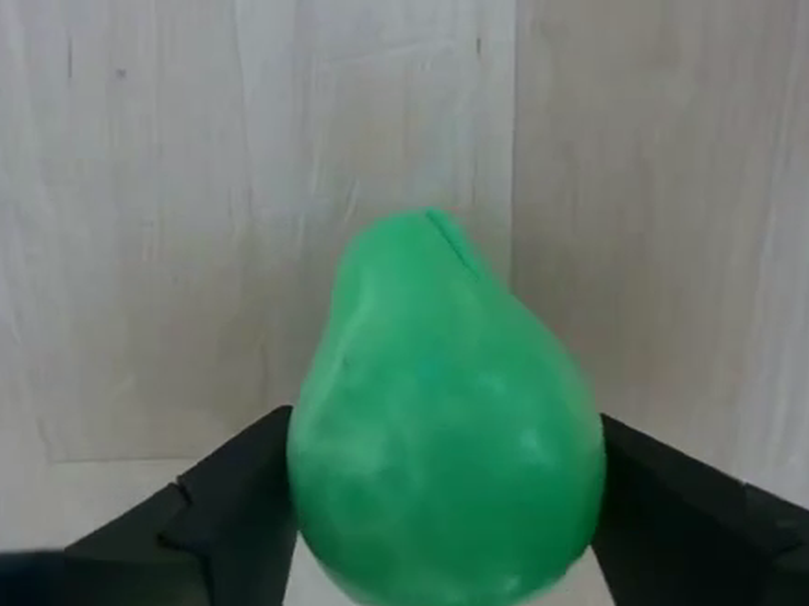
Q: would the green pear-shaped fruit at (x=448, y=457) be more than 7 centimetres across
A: no
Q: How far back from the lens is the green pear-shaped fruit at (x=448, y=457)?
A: 7.5 centimetres
